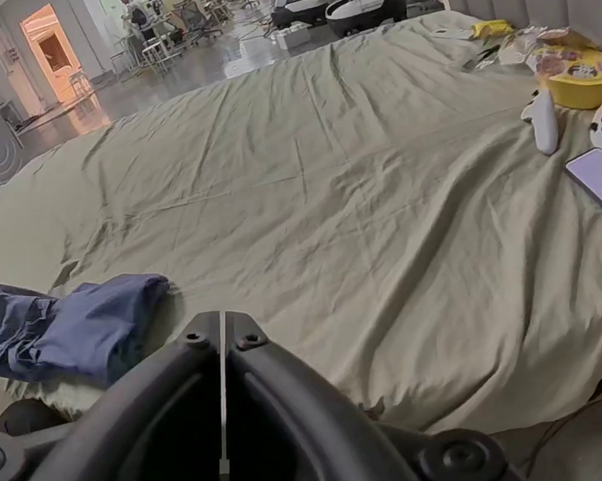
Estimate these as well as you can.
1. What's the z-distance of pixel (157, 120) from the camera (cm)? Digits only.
99.6
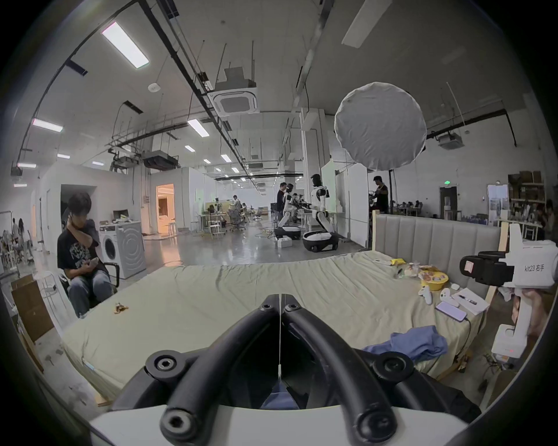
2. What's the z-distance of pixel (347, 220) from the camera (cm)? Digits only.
388.5
